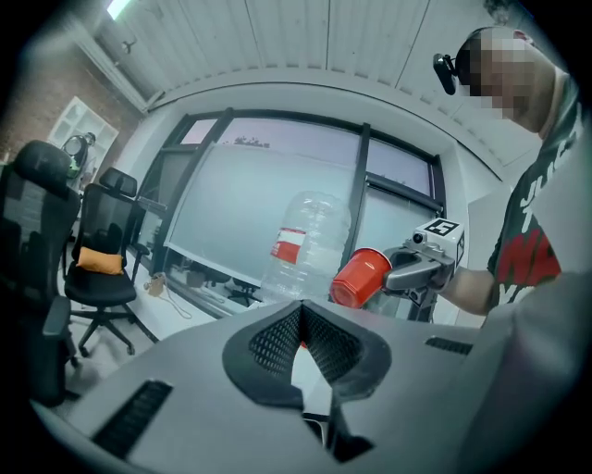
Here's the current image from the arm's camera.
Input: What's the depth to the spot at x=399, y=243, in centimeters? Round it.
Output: Estimated at 101 cm.
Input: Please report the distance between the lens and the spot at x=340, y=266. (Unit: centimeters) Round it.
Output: I'd say 93 cm.
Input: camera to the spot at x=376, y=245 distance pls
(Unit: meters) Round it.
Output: I'd estimate 1.02 m.
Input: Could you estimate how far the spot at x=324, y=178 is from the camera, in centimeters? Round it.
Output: It's roughly 115 cm from the lens.
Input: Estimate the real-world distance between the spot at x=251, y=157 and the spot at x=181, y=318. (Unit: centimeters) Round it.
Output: 151 cm or so.
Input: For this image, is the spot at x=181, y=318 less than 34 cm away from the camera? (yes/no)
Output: no
